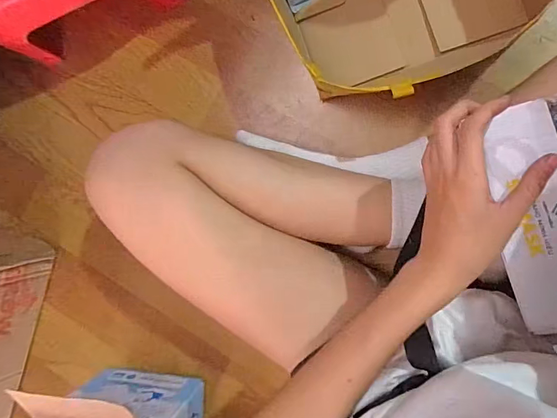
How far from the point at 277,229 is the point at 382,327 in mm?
177

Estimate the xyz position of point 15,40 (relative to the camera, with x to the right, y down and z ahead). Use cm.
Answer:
(-34.4, -22.8, 57.9)

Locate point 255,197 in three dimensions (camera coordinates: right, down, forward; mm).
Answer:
(-22, -16, 465)

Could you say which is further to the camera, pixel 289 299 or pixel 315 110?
pixel 315 110

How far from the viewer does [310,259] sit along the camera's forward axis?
490 mm

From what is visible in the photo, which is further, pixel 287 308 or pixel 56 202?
pixel 56 202

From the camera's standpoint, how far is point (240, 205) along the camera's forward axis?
0.460 meters

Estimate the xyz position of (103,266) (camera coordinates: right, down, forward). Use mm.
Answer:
(-250, 77, 672)

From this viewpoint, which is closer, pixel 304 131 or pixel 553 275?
pixel 553 275

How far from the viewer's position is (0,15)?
0.553 meters

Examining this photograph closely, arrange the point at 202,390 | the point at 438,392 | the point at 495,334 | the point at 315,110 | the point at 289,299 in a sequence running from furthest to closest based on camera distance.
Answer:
the point at 202,390
the point at 315,110
the point at 289,299
the point at 495,334
the point at 438,392

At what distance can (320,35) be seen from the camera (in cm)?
53.7

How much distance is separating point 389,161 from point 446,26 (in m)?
0.192

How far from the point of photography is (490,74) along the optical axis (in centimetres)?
48.1

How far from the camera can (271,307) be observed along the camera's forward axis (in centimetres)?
49.7

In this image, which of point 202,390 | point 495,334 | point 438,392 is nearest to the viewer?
point 438,392

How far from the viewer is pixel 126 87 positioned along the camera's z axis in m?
0.636

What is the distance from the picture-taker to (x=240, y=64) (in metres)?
0.576

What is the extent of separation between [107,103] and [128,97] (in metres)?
0.036

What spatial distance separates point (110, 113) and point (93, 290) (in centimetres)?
26.6

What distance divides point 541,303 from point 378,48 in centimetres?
36.3

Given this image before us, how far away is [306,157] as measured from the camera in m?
0.504

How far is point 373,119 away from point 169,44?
0.314 m
